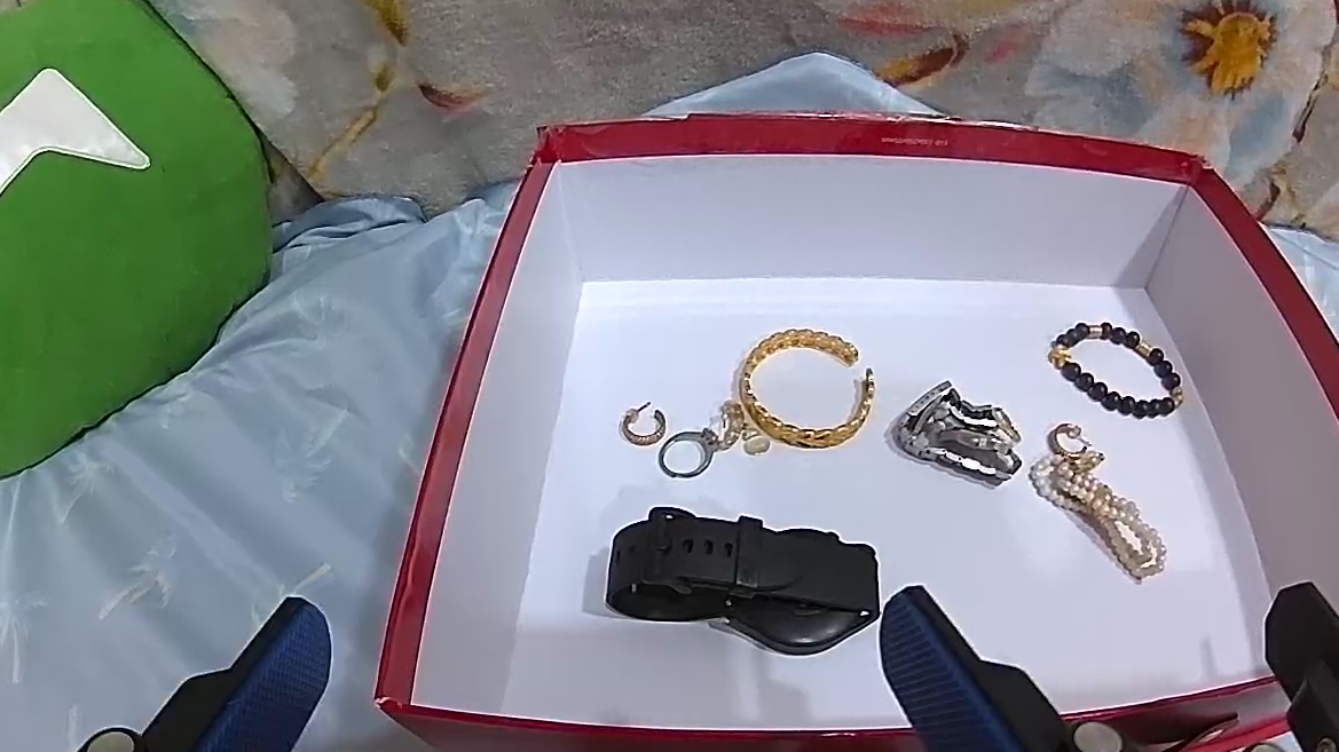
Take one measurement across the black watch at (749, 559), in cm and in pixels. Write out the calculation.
Physical size ≈ 3.9 cm
Edge pixels: (736, 631), (757, 520)
Apparent size = √((757 - 736)² + (631 - 520)²) = 113 px
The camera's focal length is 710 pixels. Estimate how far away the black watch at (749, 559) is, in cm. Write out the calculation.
Distance from the camera = focal length × physical size / apparent size = 710 × 3.9 / 113 = 24.5 cm
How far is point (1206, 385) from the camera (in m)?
0.247
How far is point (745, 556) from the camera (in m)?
0.228
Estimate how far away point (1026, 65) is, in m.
0.299
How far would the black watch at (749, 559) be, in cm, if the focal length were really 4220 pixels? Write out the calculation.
Distance from the camera = focal length × physical size / apparent size = 4220 × 3.9 / 113 = 145.6 cm
